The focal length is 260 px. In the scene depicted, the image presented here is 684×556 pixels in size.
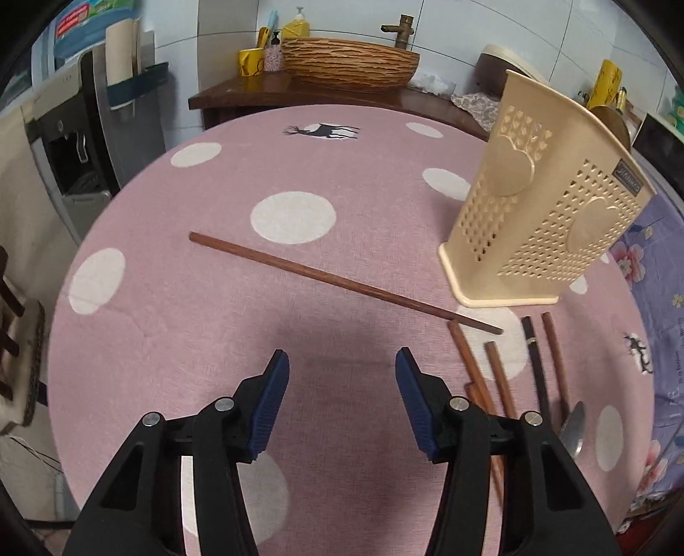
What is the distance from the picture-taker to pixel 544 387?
14.1cm

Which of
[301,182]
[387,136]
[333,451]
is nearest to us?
[333,451]

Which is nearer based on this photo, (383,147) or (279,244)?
(279,244)

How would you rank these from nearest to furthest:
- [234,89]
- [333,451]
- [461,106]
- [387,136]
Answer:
[333,451], [387,136], [234,89], [461,106]

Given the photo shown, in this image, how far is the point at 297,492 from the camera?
0.325 ft

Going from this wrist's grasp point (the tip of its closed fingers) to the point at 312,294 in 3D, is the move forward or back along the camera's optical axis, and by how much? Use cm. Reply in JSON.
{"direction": "forward", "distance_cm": 3.8}

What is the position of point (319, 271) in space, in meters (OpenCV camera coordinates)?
(-0.015, -0.010, 0.176)

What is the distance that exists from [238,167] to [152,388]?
233 millimetres

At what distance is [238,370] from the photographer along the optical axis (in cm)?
13.3

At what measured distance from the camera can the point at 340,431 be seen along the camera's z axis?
0.12m

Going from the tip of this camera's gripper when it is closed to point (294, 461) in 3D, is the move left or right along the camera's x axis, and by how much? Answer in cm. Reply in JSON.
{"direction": "left", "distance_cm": 2.4}

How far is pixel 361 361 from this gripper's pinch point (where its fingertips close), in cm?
2.1

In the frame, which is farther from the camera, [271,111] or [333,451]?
[271,111]

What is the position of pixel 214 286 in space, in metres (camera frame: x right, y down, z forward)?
(-0.087, 0.000, 0.162)

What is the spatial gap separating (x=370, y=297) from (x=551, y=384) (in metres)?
0.16

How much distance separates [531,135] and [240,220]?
0.21 m

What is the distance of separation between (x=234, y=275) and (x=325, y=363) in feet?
0.28

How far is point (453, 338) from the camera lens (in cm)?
16.2

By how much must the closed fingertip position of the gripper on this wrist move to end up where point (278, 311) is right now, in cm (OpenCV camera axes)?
(-3.9, -2.0, 2.8)

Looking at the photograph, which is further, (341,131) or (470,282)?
(341,131)

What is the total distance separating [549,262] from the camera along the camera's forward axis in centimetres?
14.3

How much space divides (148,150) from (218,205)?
2.268 ft

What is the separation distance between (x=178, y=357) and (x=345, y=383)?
10.0 cm

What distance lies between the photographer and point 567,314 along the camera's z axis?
19.1cm

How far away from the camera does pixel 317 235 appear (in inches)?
7.89

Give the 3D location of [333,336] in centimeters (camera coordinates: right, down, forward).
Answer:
(-0.6, 2.9, 15.4)

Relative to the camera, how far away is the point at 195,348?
0.444 feet
